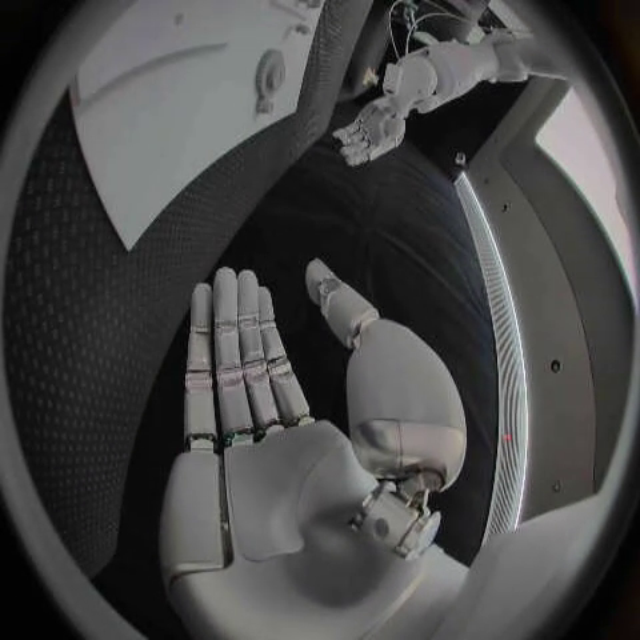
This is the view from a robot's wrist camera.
Q: Which is closest to the camera between the spot at (204, 258) and the spot at (402, 226)?
A: spot at (204, 258)
Q: is the camera less than 4 in away from the spot at (175, 272)
A: nope
Q: Can you tell me which is farther away, the spot at (439, 228) or the spot at (260, 176)?
A: spot at (439, 228)
Q: How far is it from the spot at (183, 254) over to the spot at (260, 176), in inches? Leave out the unit.
A: 7.9
Q: How far off is the spot at (183, 254) from whoever took this picture, in inches? Leave out the unit.
A: 7.8
Q: what depth is the spot at (411, 235) at
[inches] Leave out the unit.
A: 39.5
